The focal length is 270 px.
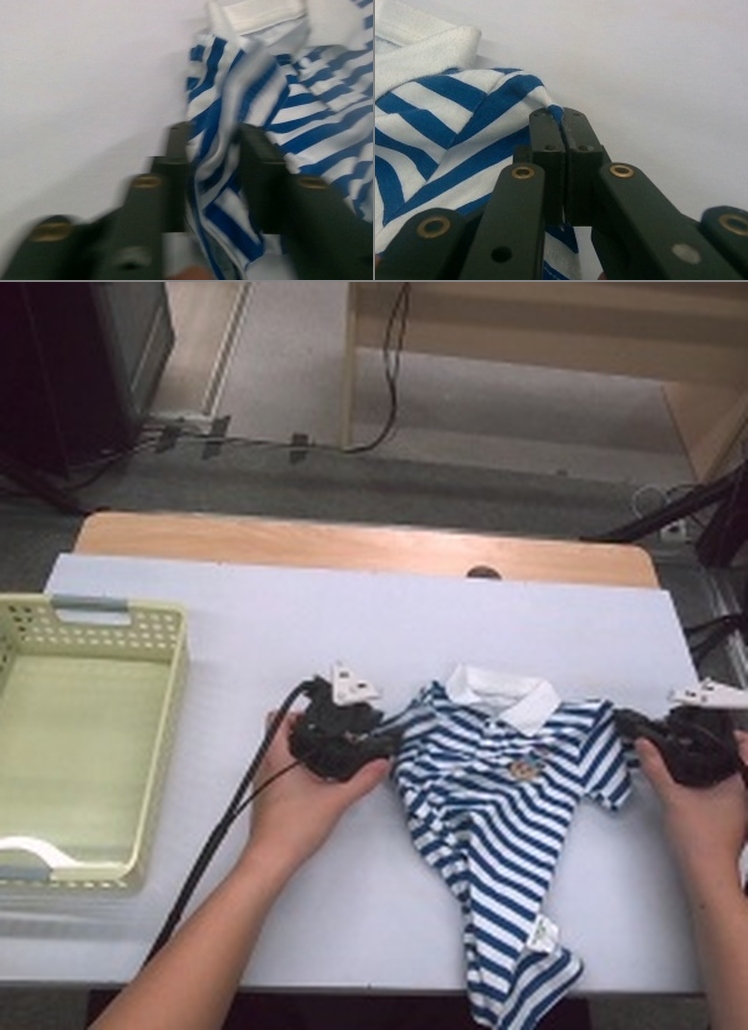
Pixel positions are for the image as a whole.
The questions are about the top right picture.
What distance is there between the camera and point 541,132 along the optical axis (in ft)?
0.30

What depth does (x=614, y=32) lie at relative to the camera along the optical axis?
0.18m

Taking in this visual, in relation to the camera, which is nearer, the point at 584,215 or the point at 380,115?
the point at 584,215

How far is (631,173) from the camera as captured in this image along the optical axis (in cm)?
7.5

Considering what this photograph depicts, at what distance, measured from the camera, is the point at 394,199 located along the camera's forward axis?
0.337 ft

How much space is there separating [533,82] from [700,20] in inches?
5.75

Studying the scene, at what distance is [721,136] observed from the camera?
0.15 meters

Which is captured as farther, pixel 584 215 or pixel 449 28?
pixel 449 28

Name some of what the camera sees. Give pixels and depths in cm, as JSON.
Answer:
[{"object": "collar", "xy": [390, 56], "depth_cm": 13.3}]

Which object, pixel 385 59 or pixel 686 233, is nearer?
pixel 686 233

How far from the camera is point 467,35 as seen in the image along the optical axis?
13.7cm

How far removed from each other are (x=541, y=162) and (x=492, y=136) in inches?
1.71

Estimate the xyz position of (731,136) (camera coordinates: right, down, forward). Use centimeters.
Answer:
(8.7, -0.2, 14.8)

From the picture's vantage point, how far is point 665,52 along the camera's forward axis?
17.7 centimetres

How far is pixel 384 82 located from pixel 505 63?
0.07m

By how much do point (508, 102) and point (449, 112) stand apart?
0.03 m

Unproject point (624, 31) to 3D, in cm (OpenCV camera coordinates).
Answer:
(4.2, -7.3, 18.6)

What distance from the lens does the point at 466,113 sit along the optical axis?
0.378 feet
